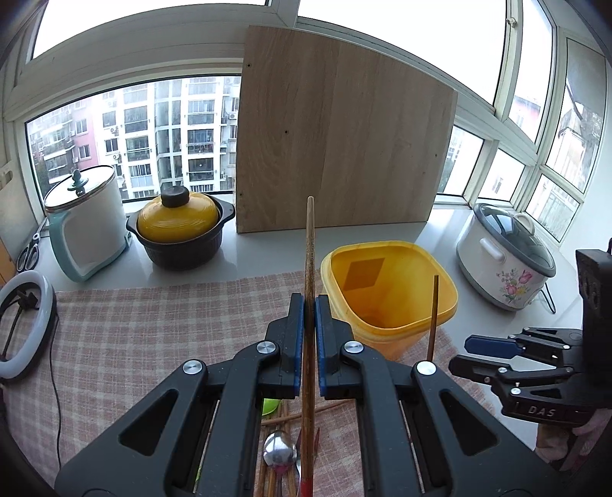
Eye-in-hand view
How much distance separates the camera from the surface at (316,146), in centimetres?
43.3
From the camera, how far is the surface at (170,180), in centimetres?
48.8
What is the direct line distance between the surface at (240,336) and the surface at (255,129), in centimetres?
33.8
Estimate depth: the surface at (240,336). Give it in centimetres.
29.2
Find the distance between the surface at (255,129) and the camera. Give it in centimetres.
37.7
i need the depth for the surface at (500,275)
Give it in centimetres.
35.6
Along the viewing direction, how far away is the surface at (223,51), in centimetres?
29.8
